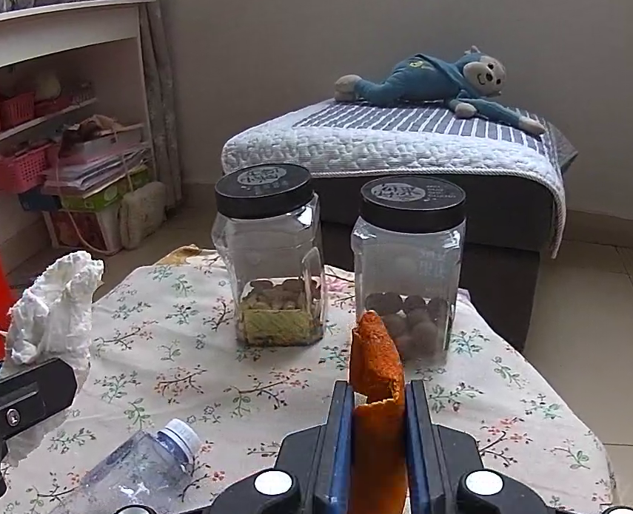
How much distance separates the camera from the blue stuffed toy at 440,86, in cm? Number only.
88
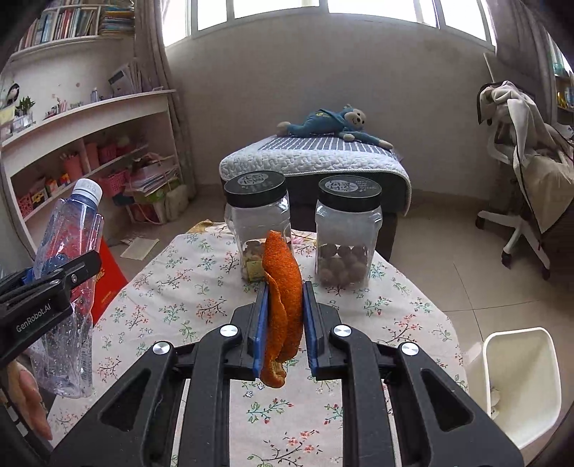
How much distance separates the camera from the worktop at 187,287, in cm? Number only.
37
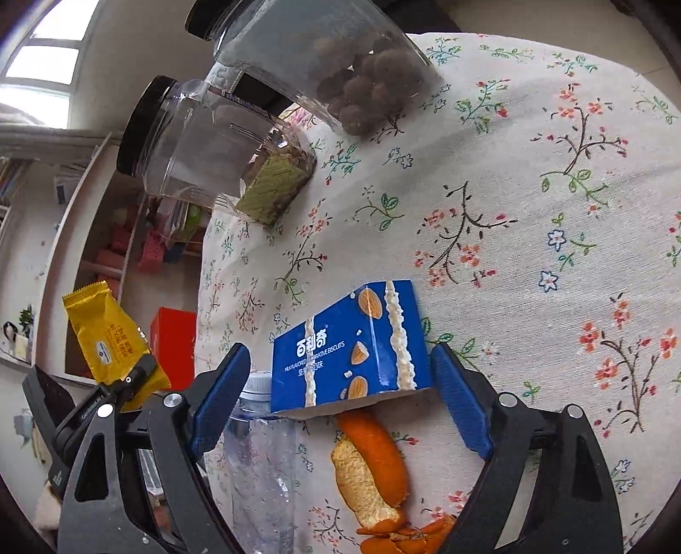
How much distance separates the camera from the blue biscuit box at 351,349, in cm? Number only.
12
